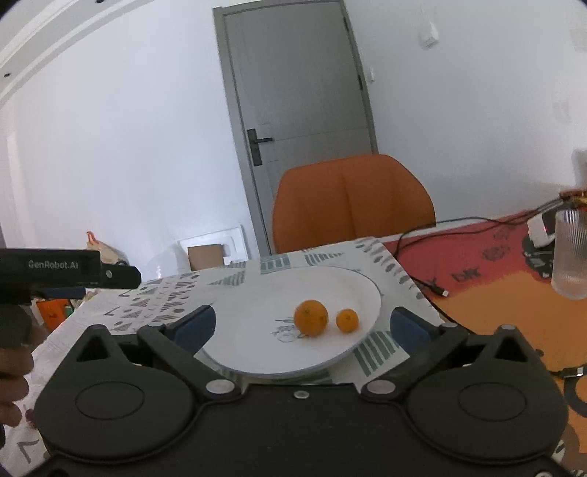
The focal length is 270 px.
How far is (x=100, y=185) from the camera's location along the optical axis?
1597mm

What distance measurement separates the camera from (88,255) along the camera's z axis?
0.134m

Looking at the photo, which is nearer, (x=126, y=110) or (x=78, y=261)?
(x=78, y=261)

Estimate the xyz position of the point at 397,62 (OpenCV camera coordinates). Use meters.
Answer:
(0.478, -0.895, 1.086)

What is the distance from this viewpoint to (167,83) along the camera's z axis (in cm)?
145.6

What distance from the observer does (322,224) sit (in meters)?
0.794

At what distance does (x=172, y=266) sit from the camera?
161.9 cm

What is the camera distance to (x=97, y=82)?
135.8 centimetres

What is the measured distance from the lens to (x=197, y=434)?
4.0cm

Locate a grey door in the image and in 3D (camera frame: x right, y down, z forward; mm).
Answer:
[301,84], at (-1, -1007, 1550)

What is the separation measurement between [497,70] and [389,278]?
2.436ft

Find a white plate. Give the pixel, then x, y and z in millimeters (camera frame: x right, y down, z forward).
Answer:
(257, 330), at (-55, 109, 326)

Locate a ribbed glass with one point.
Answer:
[571, 253]

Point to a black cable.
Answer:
[422,236]

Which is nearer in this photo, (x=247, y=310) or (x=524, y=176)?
(x=247, y=310)

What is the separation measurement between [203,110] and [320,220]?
4.231ft

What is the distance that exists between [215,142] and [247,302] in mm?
1527

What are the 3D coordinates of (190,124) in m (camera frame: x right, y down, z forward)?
(-0.724, -0.770, 1.565)

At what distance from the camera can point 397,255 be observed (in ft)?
1.572

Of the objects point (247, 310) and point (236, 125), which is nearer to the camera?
point (247, 310)

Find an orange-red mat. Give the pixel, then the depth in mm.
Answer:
(488,272), 351 mm

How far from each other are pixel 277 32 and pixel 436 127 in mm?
1234

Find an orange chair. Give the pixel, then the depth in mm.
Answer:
(352, 198), 829 mm
